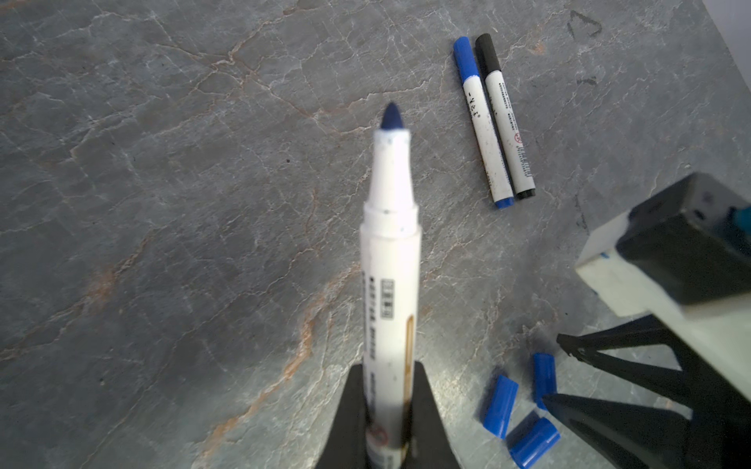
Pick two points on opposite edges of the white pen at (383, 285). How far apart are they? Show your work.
Actual size ~ 1.2 cm
Edge pixels: (363, 285), (418, 285)
Apparent size = 418 - 363 = 55 px
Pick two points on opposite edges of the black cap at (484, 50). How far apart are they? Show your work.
Actual size ~ 3.3 cm
Edge pixels: (480, 35), (491, 72)
Apparent size = sqrt((491 - 480)**2 + (72 - 35)**2) = 39 px
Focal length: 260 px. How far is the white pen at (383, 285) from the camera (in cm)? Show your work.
Distance from the camera = focal length * actual size / apparent size = 260 * 1.2 / 55 = 5.7 cm
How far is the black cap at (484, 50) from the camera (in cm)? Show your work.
Distance from the camera = focal length * actual size / apparent size = 260 * 3.3 / 39 = 22.0 cm
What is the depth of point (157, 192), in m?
0.159
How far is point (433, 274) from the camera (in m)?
0.192
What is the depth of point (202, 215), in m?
0.162
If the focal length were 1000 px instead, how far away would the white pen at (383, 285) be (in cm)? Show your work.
Distance from the camera = focal length * actual size / apparent size = 1000 * 1.2 / 55 = 21.8 cm
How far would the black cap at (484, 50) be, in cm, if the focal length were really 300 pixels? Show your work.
Distance from the camera = focal length * actual size / apparent size = 300 * 3.3 / 39 = 25.4 cm
